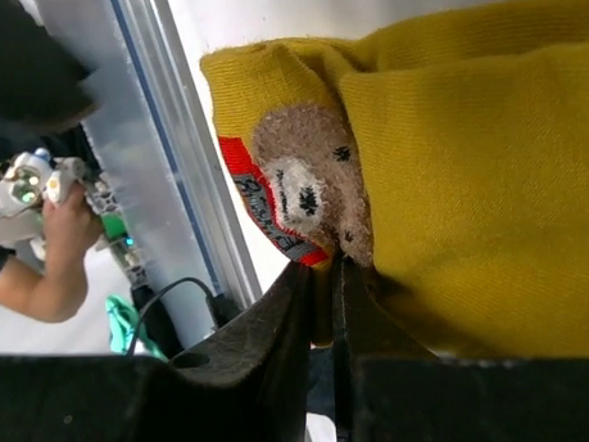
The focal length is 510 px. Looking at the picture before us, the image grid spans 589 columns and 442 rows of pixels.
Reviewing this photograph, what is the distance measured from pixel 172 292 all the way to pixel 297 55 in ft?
1.775

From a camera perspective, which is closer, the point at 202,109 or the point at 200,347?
the point at 200,347

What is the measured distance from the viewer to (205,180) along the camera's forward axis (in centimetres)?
28.3

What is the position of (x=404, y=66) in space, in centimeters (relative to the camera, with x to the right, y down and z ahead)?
(2.2, -3.1, 9.8)

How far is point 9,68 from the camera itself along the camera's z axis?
0.063 metres

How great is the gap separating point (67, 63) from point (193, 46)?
159 mm

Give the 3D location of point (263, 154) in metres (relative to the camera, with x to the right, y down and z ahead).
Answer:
(-0.007, -0.016, 0.120)

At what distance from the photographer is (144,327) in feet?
2.385

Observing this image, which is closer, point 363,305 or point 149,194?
point 363,305

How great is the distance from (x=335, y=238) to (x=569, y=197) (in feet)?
0.213

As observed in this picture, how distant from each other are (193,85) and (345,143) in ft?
0.491

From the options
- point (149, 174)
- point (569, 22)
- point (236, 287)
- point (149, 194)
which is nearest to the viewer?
point (569, 22)

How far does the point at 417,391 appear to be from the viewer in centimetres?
3.2

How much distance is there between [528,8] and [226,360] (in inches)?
2.76

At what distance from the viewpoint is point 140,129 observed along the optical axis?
14.74 inches

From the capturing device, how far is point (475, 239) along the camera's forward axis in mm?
92

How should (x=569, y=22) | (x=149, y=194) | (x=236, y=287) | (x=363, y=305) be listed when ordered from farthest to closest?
(x=149, y=194) > (x=236, y=287) > (x=363, y=305) > (x=569, y=22)

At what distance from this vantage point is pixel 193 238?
34.6cm

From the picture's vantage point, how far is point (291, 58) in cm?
10.5

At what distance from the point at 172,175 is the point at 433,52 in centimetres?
25.5

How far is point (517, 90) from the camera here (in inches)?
2.88

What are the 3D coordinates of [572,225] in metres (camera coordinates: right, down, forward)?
(0.044, 0.001, 0.076)
